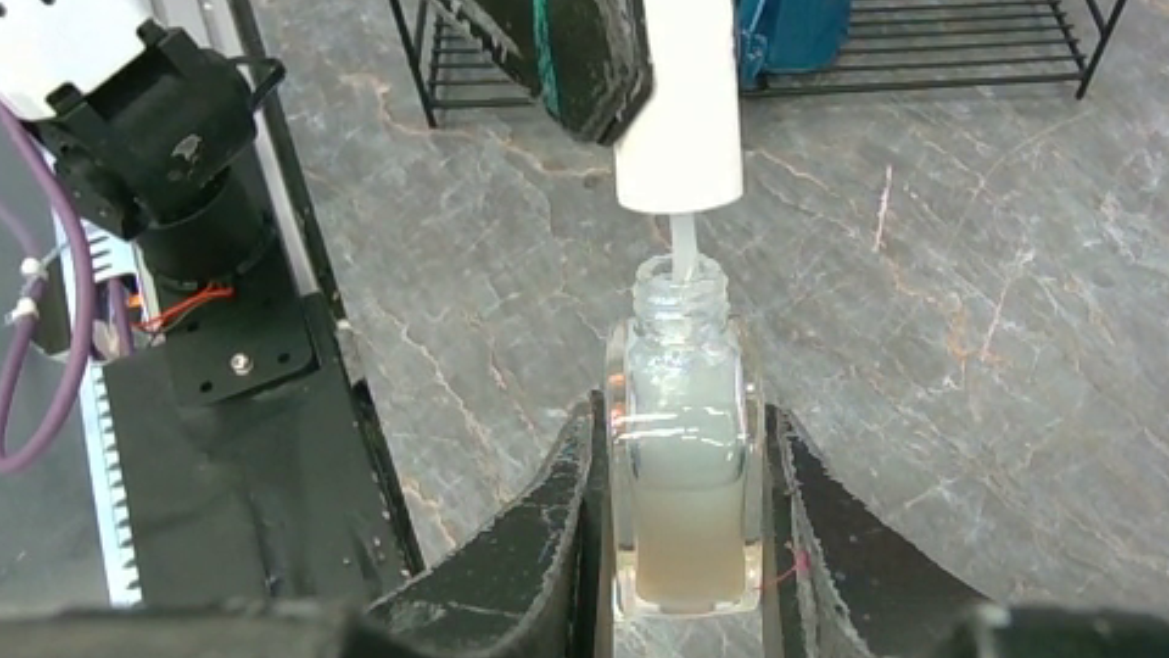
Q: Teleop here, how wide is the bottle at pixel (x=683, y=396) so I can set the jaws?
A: approx. 1.9cm
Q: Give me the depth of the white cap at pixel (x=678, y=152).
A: approx. 11.5cm
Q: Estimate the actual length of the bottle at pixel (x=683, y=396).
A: approx. 4.7cm
